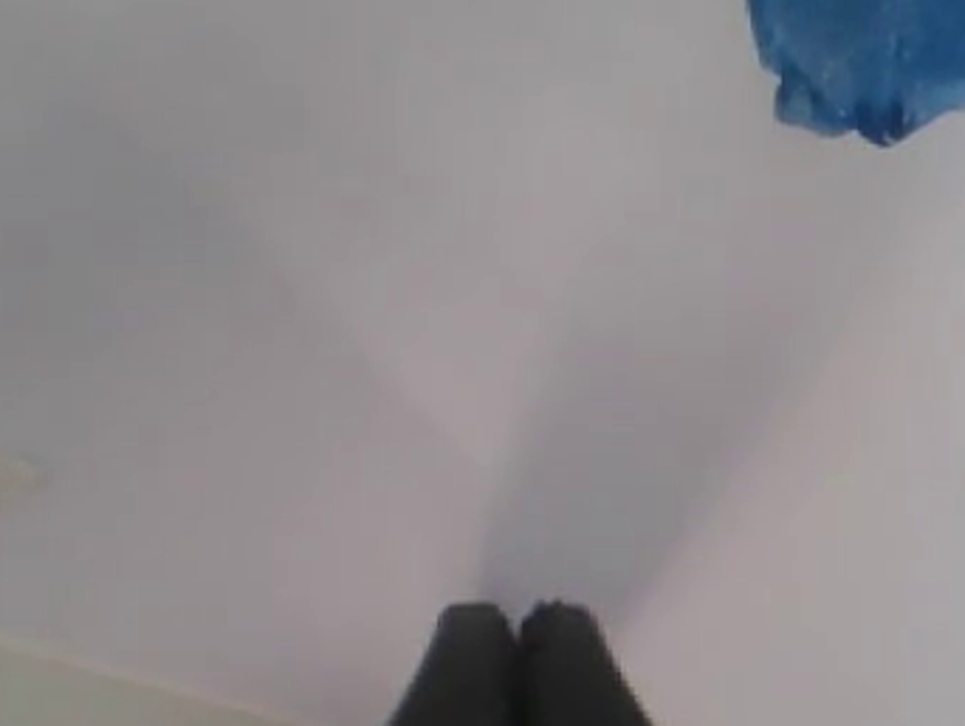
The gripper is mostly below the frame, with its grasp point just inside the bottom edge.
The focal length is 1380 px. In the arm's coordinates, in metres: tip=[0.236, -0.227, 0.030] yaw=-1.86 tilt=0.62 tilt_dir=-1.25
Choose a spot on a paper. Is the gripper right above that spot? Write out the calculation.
Paper: pixel (306, 289)
Where the gripper would land: (456, 681)
Offset right in the picture ≈ -0.015 m
Offset up in the picture ≈ 0.036 m
Picture right, in the arm's axes = (cos(yaw), sin(yaw)) = (cos(-1.86), sin(-1.86)) = (-0.285, -0.958)
Picture up, in the arm's axes = (-sin(yaw), cos(yaw)) = (0.958, -0.285)
Move = offset right · picture right + offset up · picture up = -0.015 · (-0.285, -0.958) + 0.036 · (0.958, -0.285) = (0.039, 0.004) m
Target = tip + move = (0.236, -0.227) + (0.039, 0.004) = (0.275, -0.223) m
Distance to move = √(0.039² + 0.004²) = 0.039 m
Lined up (within 0.02 m)? 0.039 ≥ 0.02, so no
